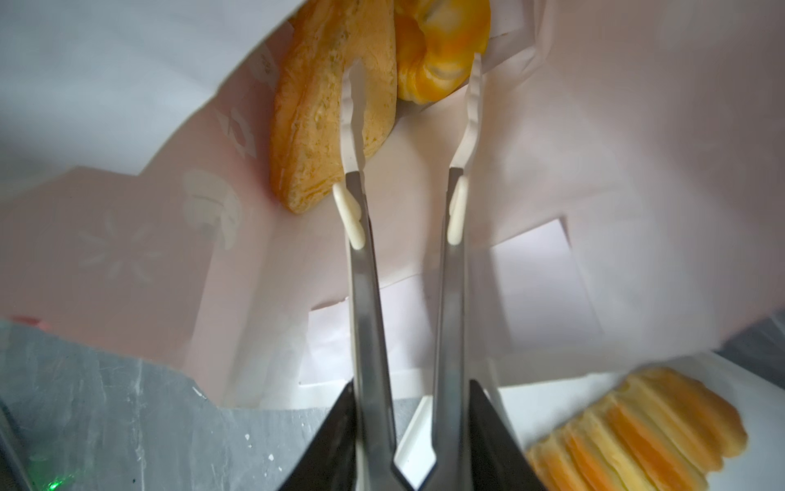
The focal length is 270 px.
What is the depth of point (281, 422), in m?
0.227
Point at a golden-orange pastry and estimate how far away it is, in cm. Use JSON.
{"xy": [442, 29], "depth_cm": 15.0}
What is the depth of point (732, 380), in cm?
16.6
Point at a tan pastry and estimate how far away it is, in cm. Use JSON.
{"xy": [342, 29], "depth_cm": 15.2}
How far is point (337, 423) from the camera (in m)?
0.071
